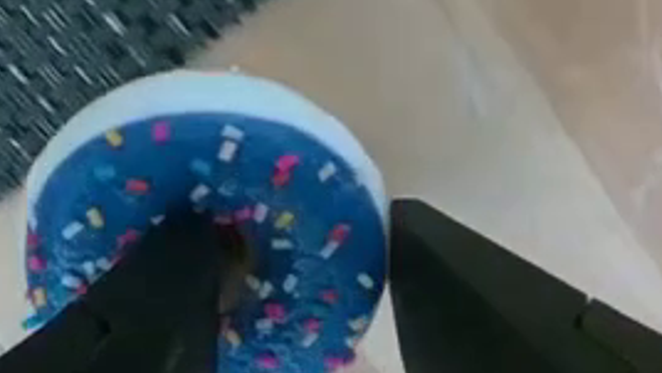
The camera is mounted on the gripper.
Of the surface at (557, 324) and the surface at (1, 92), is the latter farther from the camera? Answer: Yes.
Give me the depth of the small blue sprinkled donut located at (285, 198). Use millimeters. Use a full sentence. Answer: Along the camera's viewing axis, the small blue sprinkled donut located at (285, 198) is 94mm out.
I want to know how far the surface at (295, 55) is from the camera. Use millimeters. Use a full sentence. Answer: From the viewpoint of this photo, the surface at (295, 55) is 106mm away.
